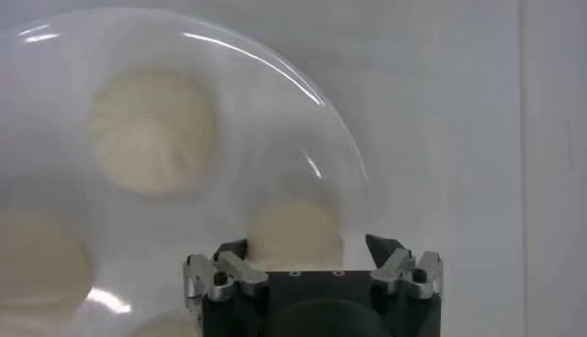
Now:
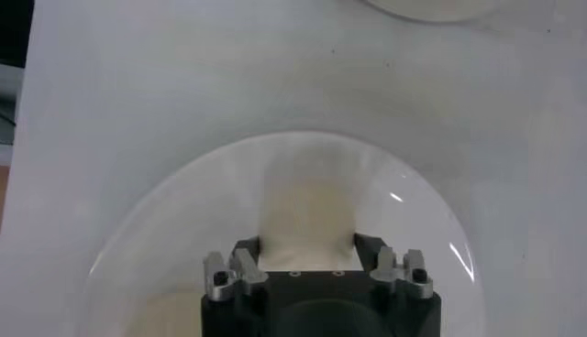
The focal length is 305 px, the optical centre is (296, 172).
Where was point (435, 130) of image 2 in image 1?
[299, 18]
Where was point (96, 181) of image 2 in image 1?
out of view
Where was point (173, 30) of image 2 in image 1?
out of view
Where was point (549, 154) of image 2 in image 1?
[427, 41]
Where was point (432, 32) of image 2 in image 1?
out of view
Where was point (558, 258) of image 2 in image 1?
[449, 148]
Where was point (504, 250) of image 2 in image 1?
[394, 143]
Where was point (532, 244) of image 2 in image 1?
[422, 135]
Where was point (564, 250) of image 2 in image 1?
[454, 139]
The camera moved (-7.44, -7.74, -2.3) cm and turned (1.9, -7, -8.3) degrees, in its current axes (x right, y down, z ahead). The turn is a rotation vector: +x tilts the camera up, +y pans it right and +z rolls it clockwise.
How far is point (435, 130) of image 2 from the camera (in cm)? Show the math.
In image 1: (299, 18)
Lens distortion: small
Without the rotation = (299, 18) rotated by (-1.9, 7, 8.3) degrees = (358, 33)
Parallax in y = 33 − 130 = -97 px
Pixels from centre = 33 − 172 = -139 px
Depth = (focal length × move down − pixels from centre × move ahead) / parallax = (305 × (-7.74) − (-139) × (-2.3)) / (-97) = (-2360.7 − 319.7) / (-97) = -2680.4 / (-97) = 27.6 cm
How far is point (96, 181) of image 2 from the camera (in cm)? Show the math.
In image 1: out of view, so can't triangulate
Estimated depth ≈ 21.6 cm
